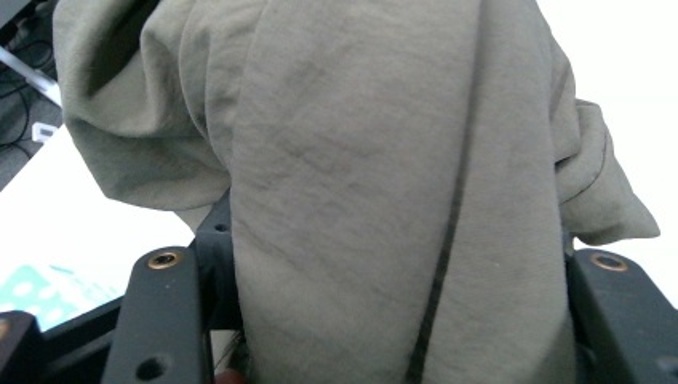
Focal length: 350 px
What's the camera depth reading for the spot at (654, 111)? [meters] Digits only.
0.253

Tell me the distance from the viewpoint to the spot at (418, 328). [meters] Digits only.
0.064

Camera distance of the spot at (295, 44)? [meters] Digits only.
0.062

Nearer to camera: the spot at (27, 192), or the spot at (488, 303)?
spot at (488, 303)

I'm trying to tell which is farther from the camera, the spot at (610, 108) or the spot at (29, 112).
spot at (29, 112)

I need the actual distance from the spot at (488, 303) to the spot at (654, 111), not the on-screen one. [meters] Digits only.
0.291

